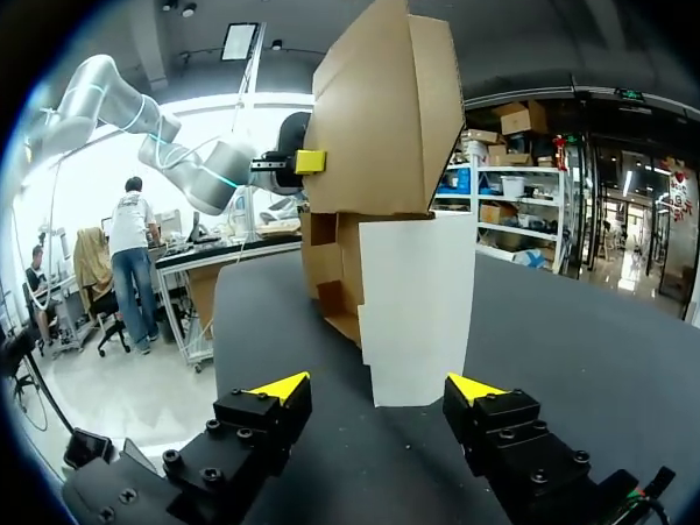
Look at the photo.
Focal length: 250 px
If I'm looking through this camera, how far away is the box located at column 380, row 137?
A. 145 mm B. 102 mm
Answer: A.
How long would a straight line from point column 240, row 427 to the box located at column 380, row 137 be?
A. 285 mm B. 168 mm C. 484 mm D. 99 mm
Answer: B.
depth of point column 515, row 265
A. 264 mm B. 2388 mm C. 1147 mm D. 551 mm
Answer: D.
